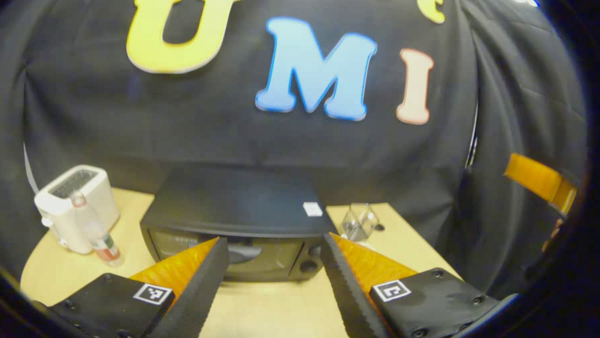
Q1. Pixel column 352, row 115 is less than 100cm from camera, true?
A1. yes

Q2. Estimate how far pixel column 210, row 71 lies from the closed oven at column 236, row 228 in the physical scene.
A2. roughly 48.4cm

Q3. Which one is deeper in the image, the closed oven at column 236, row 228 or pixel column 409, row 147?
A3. pixel column 409, row 147

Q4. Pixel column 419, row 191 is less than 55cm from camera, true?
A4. no

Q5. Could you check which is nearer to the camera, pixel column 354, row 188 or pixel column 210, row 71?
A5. pixel column 210, row 71

